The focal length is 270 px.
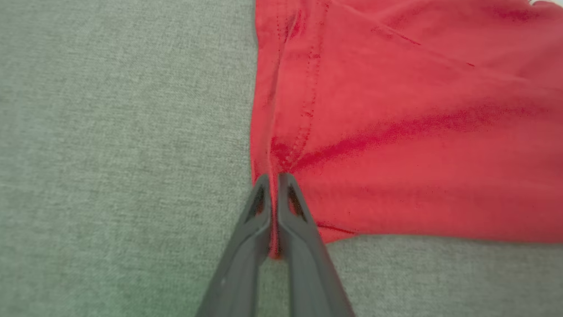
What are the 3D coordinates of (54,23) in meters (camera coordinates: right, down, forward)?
(-0.117, -0.070, 0.129)

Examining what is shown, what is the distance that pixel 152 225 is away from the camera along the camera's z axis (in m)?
0.10

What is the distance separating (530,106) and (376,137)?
0.328ft

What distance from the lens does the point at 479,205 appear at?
0.12 metres

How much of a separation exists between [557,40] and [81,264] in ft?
0.96

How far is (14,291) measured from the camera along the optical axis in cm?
8.1

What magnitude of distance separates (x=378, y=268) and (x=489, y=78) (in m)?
0.12

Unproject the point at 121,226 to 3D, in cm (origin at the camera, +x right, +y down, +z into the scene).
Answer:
(-5.8, 2.5, 9.4)

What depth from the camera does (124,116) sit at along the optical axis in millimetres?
110

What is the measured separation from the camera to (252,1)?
6.39 inches

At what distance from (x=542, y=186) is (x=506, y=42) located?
10.4 cm

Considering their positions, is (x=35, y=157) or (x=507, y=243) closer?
(x=35, y=157)

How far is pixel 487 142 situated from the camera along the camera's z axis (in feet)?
0.46

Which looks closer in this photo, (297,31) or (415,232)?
(415,232)

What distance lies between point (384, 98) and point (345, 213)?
0.204 feet

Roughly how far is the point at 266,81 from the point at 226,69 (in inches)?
0.81

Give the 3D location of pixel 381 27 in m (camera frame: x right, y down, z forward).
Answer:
(0.056, -0.073, 0.152)

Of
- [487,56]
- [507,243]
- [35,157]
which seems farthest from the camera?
[487,56]

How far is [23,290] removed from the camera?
0.267ft

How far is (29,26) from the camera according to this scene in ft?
0.41

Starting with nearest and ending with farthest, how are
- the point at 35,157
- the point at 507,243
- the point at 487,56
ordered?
the point at 35,157 < the point at 507,243 < the point at 487,56

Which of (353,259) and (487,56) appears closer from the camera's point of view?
(353,259)

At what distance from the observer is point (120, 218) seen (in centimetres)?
9.5
